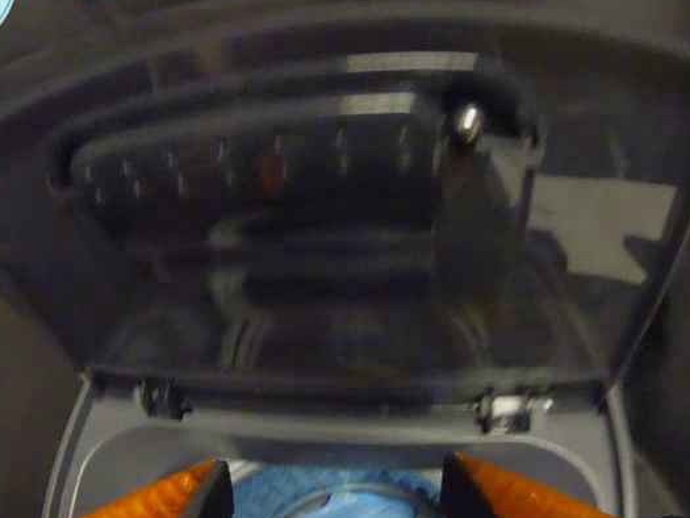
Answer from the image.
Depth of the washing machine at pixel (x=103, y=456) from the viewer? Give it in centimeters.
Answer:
~24.9cm
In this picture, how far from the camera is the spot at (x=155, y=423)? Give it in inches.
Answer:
~10.4in
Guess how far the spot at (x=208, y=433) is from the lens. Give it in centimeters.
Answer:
~26.4cm
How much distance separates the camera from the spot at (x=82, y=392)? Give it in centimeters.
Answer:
~28.9cm
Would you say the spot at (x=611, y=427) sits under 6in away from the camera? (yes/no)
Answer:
no
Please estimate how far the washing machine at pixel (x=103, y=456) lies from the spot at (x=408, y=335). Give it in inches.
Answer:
~9.6in
